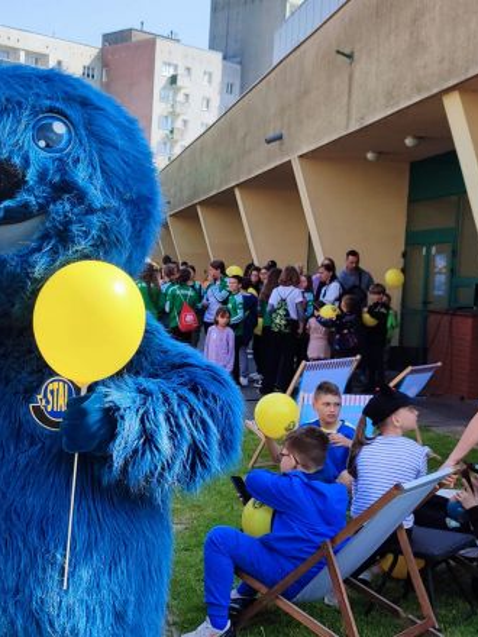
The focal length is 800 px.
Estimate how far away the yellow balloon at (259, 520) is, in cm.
417.2
